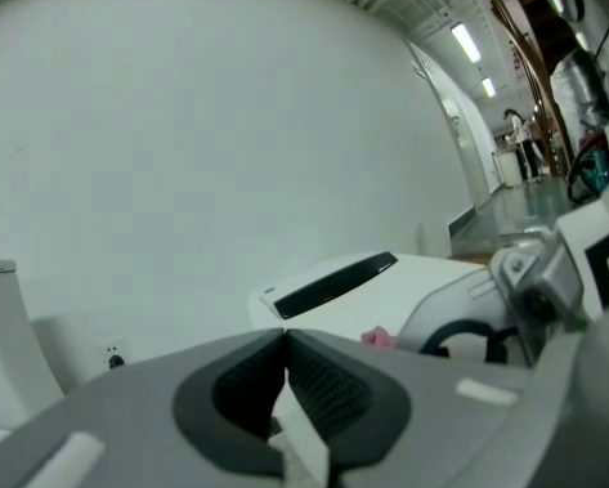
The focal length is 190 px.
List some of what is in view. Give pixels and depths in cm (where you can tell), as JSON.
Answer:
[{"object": "cloth", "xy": [379, 337]}, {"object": "black strip", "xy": [327, 283], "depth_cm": 35.1}]

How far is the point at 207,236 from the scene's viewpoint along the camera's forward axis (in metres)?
0.45

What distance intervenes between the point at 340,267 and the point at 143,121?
0.64 metres

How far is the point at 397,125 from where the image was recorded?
936 millimetres

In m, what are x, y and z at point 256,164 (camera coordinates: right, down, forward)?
(-0.135, -0.231, 0.521)

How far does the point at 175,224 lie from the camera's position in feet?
1.35

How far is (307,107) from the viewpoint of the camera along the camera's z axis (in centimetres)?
63.2

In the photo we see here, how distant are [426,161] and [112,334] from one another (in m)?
1.61

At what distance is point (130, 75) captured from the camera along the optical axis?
328 millimetres

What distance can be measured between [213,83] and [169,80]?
0.14 meters

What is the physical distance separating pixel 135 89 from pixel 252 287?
27.20 inches

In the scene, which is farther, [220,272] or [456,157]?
[456,157]

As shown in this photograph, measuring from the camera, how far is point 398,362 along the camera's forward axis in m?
0.06

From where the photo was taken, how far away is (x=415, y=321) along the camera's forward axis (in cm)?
10.9

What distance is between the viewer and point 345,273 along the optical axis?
37.9 centimetres

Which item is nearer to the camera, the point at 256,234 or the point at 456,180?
the point at 256,234

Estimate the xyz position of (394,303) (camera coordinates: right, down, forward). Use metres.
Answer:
(0.137, 0.090, 0.280)
